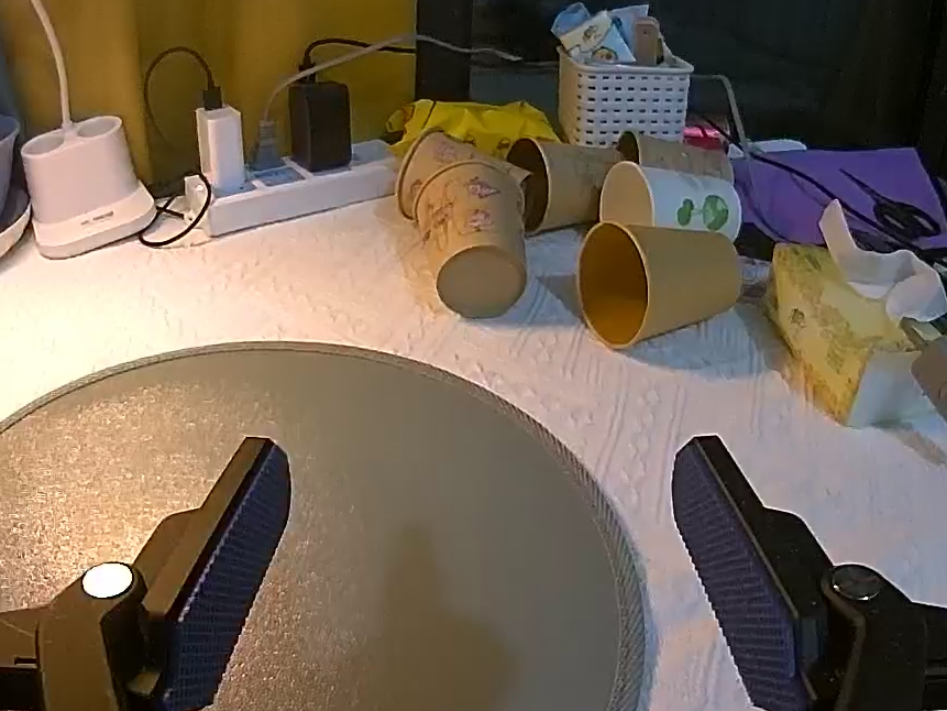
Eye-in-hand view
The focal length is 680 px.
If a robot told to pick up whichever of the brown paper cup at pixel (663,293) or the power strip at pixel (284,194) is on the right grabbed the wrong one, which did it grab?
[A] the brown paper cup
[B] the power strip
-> B
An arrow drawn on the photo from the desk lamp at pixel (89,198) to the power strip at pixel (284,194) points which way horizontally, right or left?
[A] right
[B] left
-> A
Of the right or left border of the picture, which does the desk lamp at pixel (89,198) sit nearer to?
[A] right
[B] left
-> B
